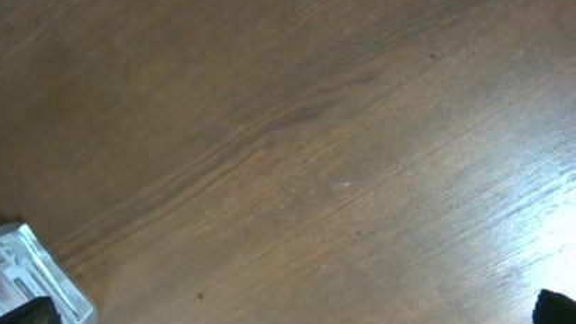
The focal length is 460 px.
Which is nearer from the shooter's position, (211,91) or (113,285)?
(211,91)

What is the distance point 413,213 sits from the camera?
0.369 metres

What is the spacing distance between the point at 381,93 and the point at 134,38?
19.9 cm

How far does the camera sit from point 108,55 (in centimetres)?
35.8

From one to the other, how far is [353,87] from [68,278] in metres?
0.286

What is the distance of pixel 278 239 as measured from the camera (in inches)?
14.80

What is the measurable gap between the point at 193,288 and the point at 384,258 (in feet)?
0.530

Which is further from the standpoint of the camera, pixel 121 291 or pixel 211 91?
pixel 121 291

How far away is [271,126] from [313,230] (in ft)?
0.300

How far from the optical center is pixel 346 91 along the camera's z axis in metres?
0.356

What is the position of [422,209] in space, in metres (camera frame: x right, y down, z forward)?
(0.108, 0.038, 0.368)

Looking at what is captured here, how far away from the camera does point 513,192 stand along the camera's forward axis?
0.364m

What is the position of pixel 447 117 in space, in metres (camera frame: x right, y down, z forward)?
(0.124, -0.035, 0.357)

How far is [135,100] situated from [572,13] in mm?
342

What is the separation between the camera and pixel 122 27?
1.164 ft

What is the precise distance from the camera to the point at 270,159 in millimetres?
366

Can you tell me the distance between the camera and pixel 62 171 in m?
0.374

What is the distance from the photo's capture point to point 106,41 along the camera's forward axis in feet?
1.171

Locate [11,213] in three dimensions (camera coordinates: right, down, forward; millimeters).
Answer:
(-234, 44, 381)

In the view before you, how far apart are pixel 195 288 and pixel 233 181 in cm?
9.8
